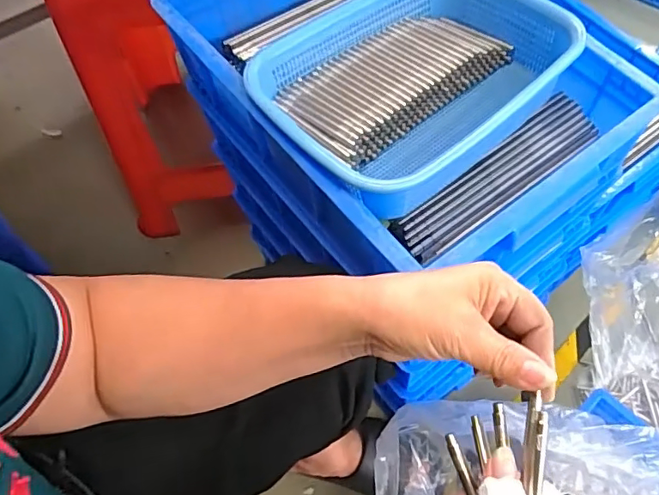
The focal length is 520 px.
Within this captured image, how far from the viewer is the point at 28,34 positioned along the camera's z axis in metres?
1.182

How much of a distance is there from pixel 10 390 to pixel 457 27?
19.50 inches

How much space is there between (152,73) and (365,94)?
30.34 inches

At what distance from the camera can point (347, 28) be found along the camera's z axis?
52.2cm

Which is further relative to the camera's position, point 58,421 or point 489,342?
point 58,421

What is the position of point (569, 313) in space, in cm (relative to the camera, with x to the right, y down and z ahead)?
(50.4, 13.7, 102.5)

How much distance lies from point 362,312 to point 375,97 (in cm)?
25.5

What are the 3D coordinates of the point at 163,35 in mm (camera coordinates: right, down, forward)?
(-293, -389, 1037)

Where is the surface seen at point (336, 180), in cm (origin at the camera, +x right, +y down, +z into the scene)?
(0.9, -5.1, 40.2)

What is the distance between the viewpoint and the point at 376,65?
1.702 ft

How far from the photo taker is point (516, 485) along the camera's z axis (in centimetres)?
26.8

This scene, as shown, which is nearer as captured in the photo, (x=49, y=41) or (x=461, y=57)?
(x=461, y=57)

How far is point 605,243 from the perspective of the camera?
77.6 cm

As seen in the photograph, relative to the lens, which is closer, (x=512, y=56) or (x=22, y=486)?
(x=22, y=486)

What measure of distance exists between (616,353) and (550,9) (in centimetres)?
54.2

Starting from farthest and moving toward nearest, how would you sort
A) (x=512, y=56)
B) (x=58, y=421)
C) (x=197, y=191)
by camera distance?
1. (x=197, y=191)
2. (x=512, y=56)
3. (x=58, y=421)

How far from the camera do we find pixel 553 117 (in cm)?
50.7

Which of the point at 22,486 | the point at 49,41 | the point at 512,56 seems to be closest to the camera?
the point at 22,486

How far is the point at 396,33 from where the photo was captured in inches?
21.19

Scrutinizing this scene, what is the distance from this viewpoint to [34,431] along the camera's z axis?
1.186ft

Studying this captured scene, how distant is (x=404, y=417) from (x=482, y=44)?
1.339 ft

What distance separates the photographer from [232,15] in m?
0.577

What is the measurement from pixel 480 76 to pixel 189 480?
461 mm
